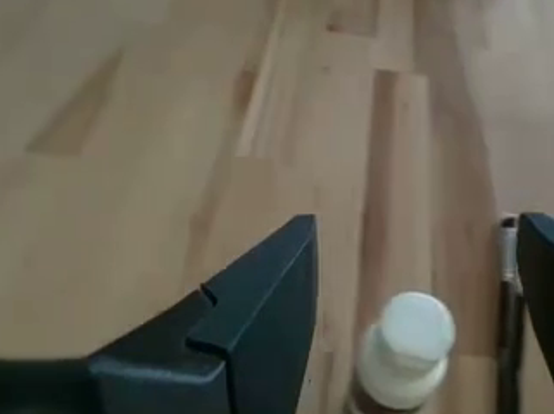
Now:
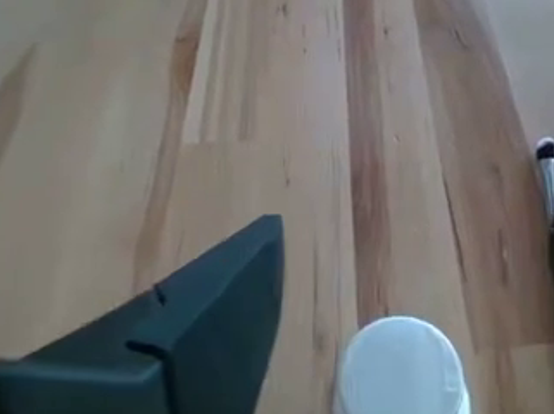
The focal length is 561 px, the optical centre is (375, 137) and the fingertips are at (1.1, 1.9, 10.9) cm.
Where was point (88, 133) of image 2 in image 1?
[161, 130]
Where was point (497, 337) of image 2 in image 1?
[453, 349]
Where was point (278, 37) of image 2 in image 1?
[320, 90]
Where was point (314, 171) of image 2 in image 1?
[338, 200]
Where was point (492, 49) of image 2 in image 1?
[482, 138]
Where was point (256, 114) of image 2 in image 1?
[296, 147]
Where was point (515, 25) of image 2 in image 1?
[503, 124]
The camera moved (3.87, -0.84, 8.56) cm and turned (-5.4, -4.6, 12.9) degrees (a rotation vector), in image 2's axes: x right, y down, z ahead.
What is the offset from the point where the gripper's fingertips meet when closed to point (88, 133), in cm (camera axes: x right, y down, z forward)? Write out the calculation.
Same point in image 1: (161, 130)
Lens distortion: small
With the camera's turn undone = (161, 130) rotated by (5.4, 4.6, -12.9) degrees = (208, 120)
Parallax in x = 208 - 88 = 120 px
Pixels from centre = 208 - 375 = -167 px
Depth = (focal length * move right - pixels from centre * move ahead) / parallax = (561 * 3.87 - (-167) * 8.56) / 120 = (2171.07 - (-1429.52)) / 120 = 3600.59 / 120 = 30.0 cm
Right of the camera: about -15.5 cm
Down from the camera: about -0.2 cm
From the fingertips = (right, down, depth) - fingertips = (-15.5, -0.2, 30.0) - (1.1, 1.9, 10.9) = (-16.6, -2.1, 19.1) cm
If I closed now, would that point be between the fingertips? no
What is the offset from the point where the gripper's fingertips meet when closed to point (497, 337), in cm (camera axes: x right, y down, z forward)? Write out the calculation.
Same point in image 1: (453, 349)
Lens distortion: small
With the camera's turn undone = (453, 349) rotated by (5.4, 4.6, -12.9) degrees = (536, 267)
Parallax in y = 267 - 337 = -70 px
Pixels from centre = 267 - 137 = 130 px
Depth = (focal length * move down - pixels from centre * move ahead) / parallax = (561 * (-0.84) - 130 * 8.56) / (-70) = (-471.24 - 1112.8) / (-70) = -1584.04 / (-70) = 22.6 cm
Right of the camera = (x - centre x) * depth / focal length = (497 - 375) * 22.6 / 561 = 4.9 cm
Down from the camera = (y - centre y) * depth / focal length = (337 - 137) * 22.6 / 561 = 8.1 cm
From the fingertips = (right, down, depth) - fingertips = (4.9, 8.1, 22.6) - (1.1, 1.9, 10.9) = (3.8, 6.2, 11.7) cm
If I closed now, would that point be between the fingertips? no
